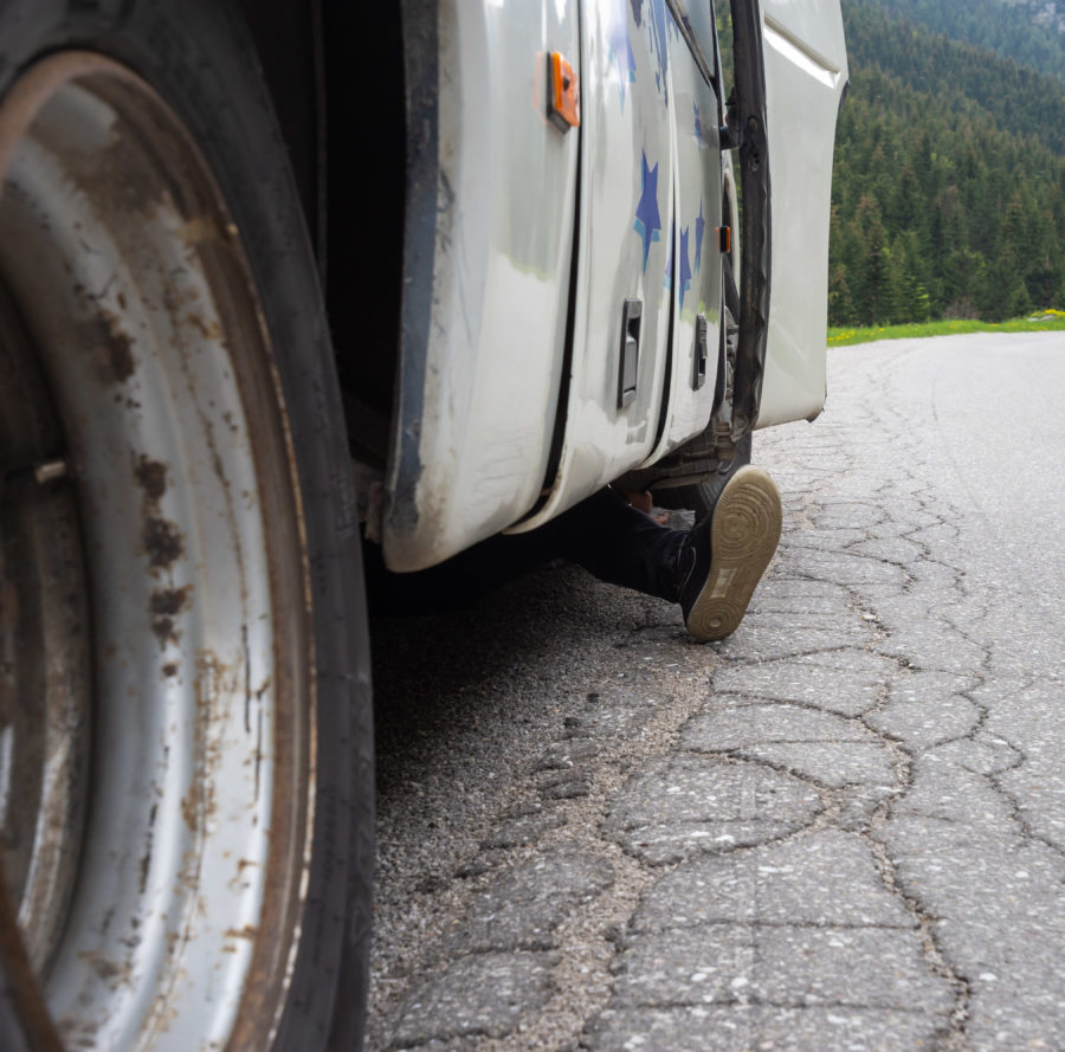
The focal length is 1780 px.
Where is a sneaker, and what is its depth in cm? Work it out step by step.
Pixel: (729, 555)
Edges: (696, 638), (762, 470)
Apparent span = sqrt((762 - 696)^2 + (638 - 470)^2) = 180 px
True span: about 30.3 cm
Depth = focal length * true span / apparent span = 1780 * 30.3 / 180 = 299.6 cm
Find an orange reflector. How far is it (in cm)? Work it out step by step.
Pixel: (563, 94)
Edges: (556, 51), (568, 130)
Apparent span = sqrt((568 - 556)^2 + (130 - 51)^2) = 80 px
True span: about 9.2 cm
Depth = focal length * true span / apparent span = 1780 * 9.2 / 80 = 204.7 cm
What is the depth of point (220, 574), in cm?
173.8
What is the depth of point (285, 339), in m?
1.75
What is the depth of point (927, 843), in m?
2.26
